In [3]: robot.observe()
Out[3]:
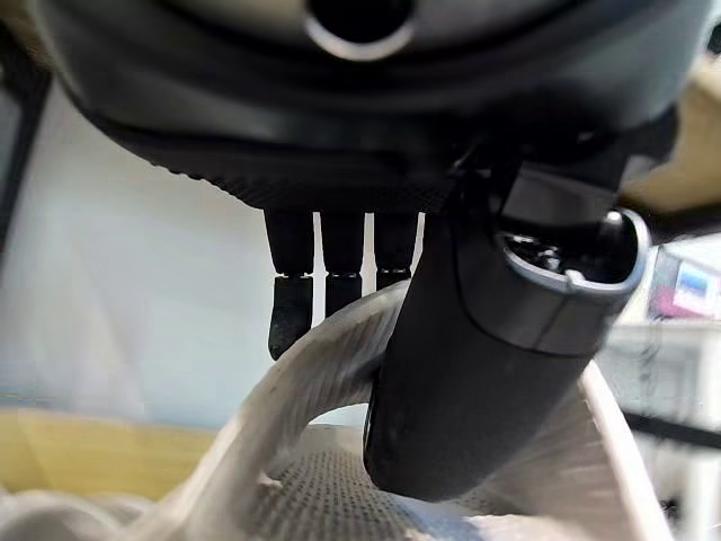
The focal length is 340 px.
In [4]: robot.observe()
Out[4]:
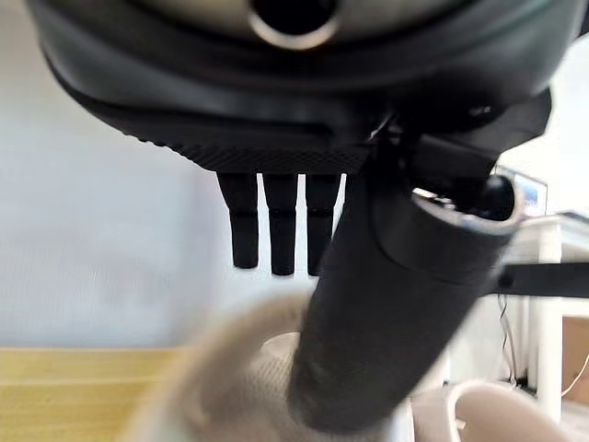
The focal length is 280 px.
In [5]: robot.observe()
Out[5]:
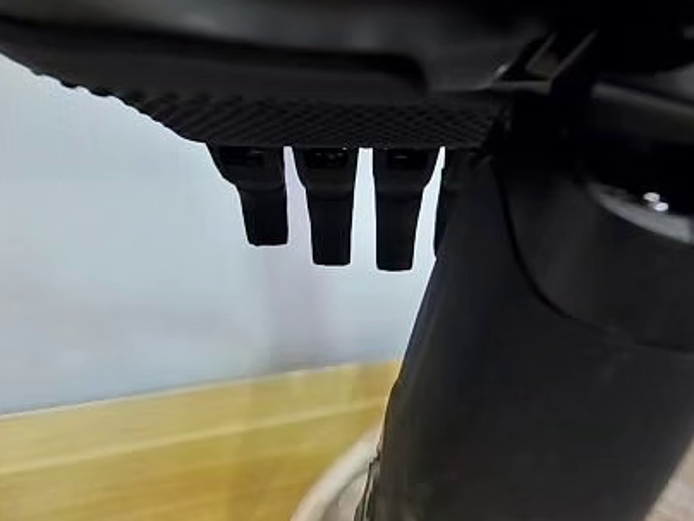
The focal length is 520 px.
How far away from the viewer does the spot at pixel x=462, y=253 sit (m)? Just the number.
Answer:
0.062
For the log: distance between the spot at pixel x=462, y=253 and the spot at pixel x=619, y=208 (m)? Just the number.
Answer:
0.019
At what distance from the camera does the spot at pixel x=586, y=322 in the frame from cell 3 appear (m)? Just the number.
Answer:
0.054
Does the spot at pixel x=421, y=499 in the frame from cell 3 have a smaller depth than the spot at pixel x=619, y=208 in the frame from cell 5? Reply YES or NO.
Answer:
NO
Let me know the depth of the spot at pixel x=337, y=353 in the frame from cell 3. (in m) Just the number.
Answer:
0.088
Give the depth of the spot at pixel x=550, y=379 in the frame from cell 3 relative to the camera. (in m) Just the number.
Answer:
0.062
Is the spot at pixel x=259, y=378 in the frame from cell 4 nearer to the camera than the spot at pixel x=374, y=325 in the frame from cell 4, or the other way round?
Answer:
spot at pixel x=374, y=325 in the frame from cell 4
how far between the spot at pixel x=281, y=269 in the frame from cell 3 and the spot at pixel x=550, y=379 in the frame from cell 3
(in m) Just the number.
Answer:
0.104
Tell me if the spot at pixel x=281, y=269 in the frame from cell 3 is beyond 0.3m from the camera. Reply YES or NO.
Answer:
NO
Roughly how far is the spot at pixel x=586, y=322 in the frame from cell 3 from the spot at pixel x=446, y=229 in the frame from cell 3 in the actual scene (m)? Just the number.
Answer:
0.027
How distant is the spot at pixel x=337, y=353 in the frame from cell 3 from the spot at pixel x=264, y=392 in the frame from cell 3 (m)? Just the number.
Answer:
0.020
